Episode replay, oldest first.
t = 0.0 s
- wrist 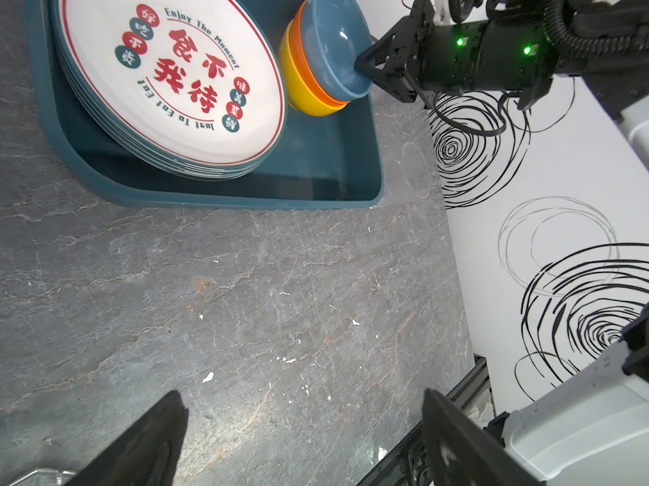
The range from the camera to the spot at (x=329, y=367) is 35.6 cm.
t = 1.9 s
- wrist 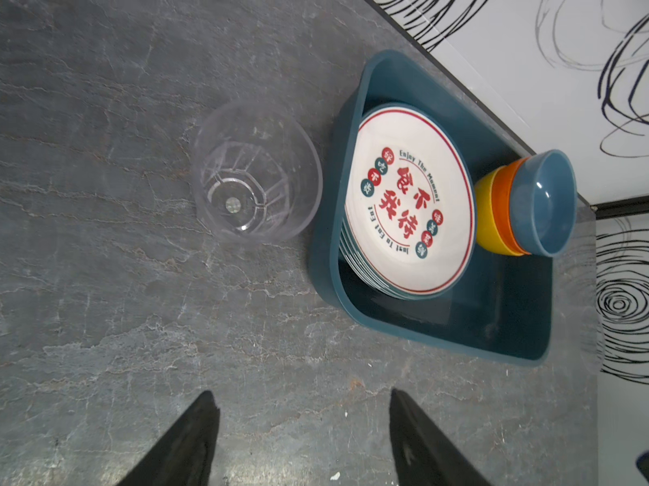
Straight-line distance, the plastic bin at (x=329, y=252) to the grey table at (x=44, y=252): 19.8 cm.
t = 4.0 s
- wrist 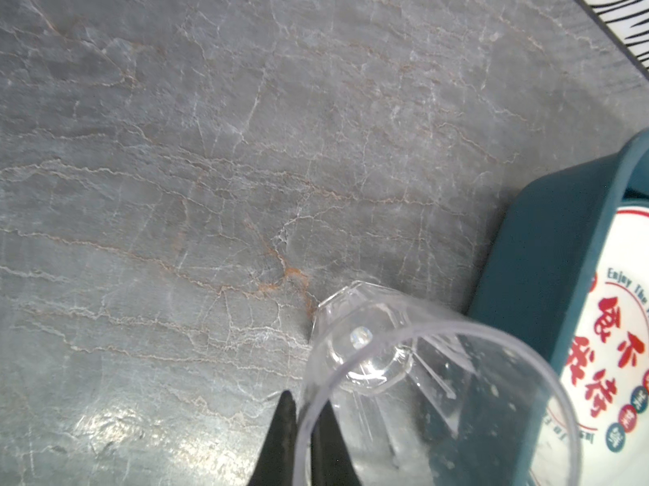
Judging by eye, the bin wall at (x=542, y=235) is 16.0 cm from the camera.
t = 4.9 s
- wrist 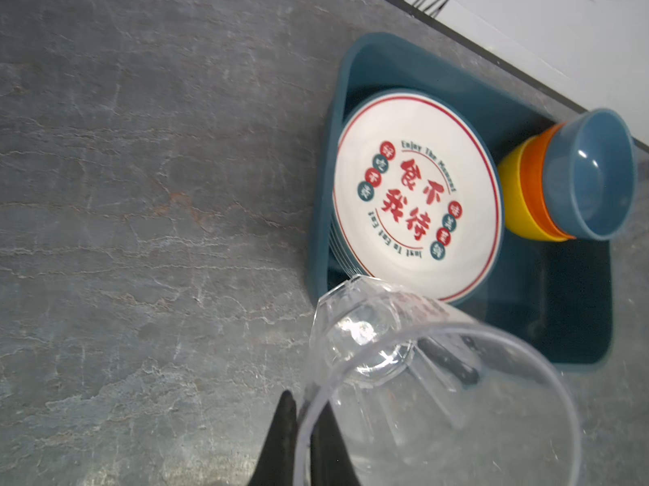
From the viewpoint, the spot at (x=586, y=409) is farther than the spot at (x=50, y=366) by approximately 22.5 cm.
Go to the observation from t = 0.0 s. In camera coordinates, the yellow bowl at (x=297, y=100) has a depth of 34.3 cm.
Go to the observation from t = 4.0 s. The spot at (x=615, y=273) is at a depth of 20.5 cm.
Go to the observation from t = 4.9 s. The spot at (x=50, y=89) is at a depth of 19.4 cm.
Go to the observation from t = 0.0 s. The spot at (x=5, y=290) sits 16.7 cm from the camera.
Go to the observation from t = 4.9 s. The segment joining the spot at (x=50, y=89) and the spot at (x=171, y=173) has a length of 10.1 cm.
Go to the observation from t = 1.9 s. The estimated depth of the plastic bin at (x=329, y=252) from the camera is 20.7 cm.
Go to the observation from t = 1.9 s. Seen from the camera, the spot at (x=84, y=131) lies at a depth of 19.0 cm.
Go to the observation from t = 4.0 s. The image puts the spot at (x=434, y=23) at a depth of 19.5 cm.
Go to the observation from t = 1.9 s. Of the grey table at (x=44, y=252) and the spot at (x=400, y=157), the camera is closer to the grey table at (x=44, y=252).
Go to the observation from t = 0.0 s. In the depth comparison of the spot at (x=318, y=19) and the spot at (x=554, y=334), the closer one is the spot at (x=318, y=19).
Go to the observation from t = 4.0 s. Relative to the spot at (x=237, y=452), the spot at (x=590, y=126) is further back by 9.2 cm.
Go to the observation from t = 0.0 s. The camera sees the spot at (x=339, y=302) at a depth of 39.1 cm.
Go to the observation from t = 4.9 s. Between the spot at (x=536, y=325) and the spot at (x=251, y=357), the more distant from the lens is the spot at (x=536, y=325).
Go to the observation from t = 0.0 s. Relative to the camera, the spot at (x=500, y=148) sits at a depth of 68.8 cm.
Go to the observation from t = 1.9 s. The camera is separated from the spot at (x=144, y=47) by 21.8 cm.
